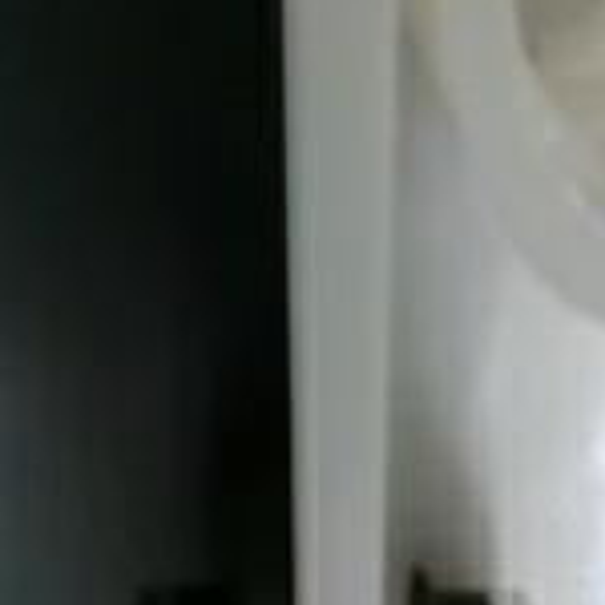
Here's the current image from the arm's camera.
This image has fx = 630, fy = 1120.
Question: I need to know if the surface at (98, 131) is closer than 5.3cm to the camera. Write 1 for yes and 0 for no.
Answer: 0

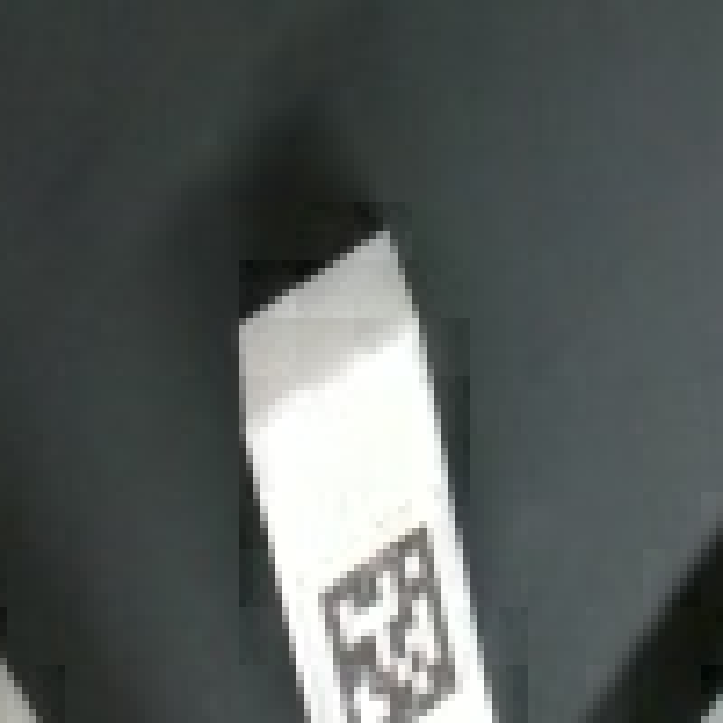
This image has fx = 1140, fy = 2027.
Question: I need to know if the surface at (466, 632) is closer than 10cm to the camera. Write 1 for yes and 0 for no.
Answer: 0

